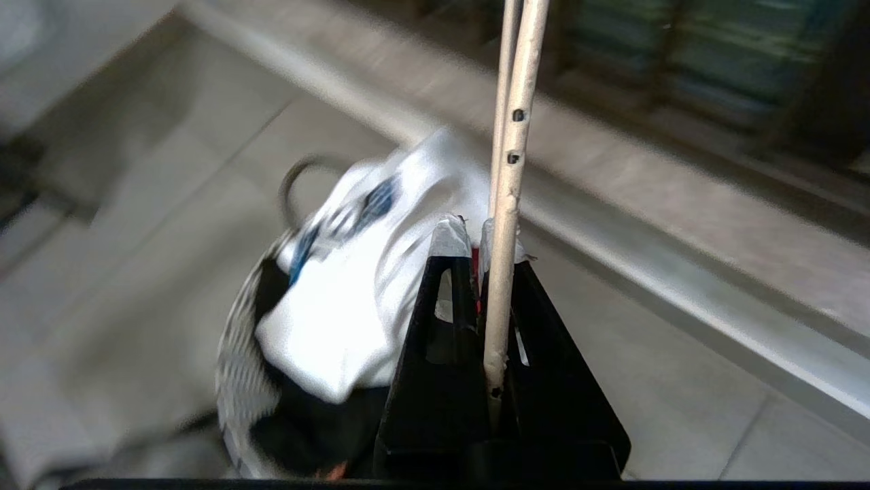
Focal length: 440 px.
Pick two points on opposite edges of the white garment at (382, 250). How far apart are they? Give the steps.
True size ≈ 29.9 cm
Edge pixels: (297, 383), (455, 138)
Size in the image = √((455 - 297)² + (383 - 138)²) = 292 px
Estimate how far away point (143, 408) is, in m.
0.887
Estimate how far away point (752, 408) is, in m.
0.651
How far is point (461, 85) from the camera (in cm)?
68.5
